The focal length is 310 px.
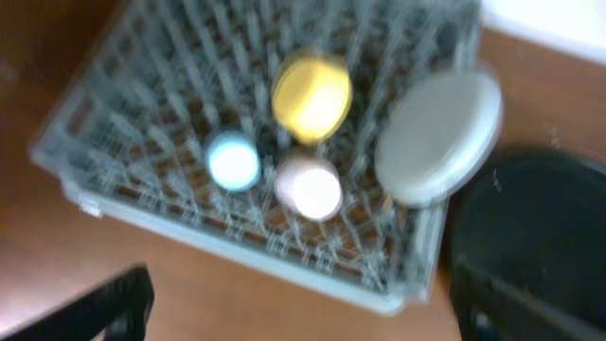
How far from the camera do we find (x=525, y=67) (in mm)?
546

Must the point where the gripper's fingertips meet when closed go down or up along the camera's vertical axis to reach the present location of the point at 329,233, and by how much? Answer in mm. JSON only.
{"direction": "down", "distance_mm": 54}

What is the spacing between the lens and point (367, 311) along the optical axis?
425 mm

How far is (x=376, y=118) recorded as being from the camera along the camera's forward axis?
1.599 ft

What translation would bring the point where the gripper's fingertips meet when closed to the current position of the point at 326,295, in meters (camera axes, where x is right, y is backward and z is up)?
(0.032, -0.332, -0.139)

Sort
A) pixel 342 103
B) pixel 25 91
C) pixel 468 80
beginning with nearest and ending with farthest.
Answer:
pixel 468 80, pixel 342 103, pixel 25 91

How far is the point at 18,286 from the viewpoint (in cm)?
40.7

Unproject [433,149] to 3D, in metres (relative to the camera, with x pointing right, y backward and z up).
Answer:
(0.136, -0.324, 0.023)

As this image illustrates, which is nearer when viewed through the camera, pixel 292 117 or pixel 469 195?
pixel 292 117

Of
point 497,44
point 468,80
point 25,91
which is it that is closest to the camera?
point 468,80

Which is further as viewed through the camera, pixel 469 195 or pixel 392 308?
pixel 469 195

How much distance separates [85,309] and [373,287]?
384 millimetres

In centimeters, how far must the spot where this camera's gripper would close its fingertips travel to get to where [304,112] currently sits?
29.4

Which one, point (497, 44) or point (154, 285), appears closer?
point (154, 285)

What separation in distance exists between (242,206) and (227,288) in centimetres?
11.3

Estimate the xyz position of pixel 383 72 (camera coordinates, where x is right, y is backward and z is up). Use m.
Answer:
(0.131, -0.504, 0.162)

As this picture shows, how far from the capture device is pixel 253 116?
1.538ft

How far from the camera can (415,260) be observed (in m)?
0.371

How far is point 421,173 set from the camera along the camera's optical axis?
12.65 inches

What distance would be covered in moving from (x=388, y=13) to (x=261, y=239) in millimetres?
435

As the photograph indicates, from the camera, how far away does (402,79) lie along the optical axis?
50.8cm

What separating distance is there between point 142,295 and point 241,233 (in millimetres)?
342

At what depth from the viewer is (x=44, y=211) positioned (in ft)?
1.420

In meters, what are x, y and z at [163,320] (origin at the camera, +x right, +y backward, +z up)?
(-0.187, -0.407, -0.199)

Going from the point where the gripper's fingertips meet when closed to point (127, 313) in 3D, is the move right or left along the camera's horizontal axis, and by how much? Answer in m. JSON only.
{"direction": "left", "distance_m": 0.046}

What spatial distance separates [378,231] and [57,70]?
55.8 centimetres

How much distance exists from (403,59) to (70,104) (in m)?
0.497
